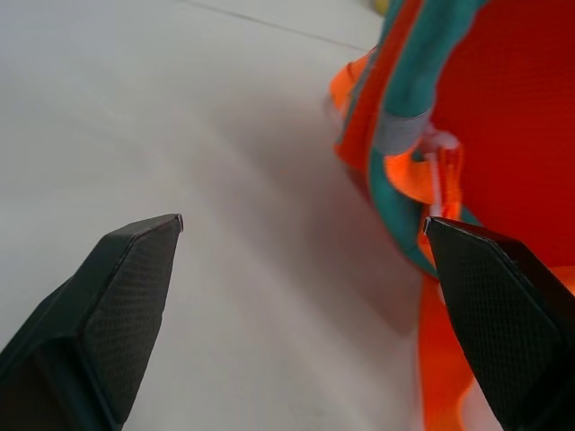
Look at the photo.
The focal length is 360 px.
Question: Of the spot at pixel <173, 223> and the spot at pixel <139, 292>, which lies nearer to the camera?
Answer: The spot at pixel <139, 292>.

Question: Of the spot at pixel <516, 336> and the spot at pixel <325, 321>, which lies nearer to the camera?
Answer: The spot at pixel <516, 336>.

Question: Of the spot at pixel <246, 253> and the spot at pixel <510, 390>, which lies nearer to the camera?
Answer: The spot at pixel <510, 390>.

